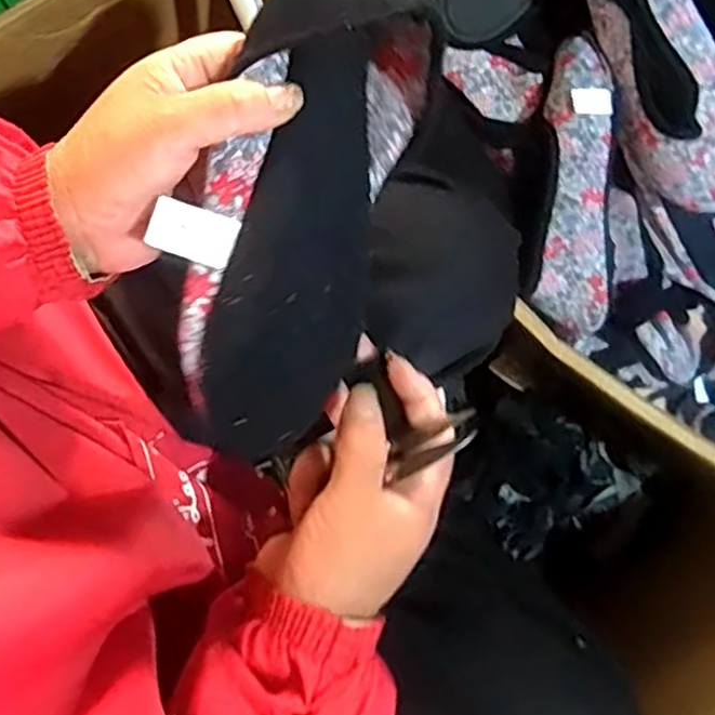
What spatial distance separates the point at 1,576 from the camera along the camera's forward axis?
0.289 metres

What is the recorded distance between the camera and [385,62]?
365mm

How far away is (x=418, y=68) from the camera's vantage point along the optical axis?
0.361m

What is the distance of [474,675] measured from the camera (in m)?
0.573

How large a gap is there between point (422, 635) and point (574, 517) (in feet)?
0.889

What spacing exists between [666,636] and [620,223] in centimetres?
34.8

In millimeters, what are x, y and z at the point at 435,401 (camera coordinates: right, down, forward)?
(36, 18, 381)

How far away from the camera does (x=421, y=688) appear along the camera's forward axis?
57.0 cm

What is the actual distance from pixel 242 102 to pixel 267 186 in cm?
3.7

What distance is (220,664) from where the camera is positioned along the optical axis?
0.347 meters

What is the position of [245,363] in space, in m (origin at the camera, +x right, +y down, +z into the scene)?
(-0.050, 0.001, 0.319)

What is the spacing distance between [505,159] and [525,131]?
1.19 inches

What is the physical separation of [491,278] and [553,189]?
24.9cm

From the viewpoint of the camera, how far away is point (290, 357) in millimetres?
331

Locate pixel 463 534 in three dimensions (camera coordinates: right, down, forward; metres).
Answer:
(0.075, 0.128, 0.610)

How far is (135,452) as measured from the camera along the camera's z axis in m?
0.409

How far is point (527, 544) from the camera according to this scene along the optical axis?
79.8 cm

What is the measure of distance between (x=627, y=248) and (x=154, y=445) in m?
0.502
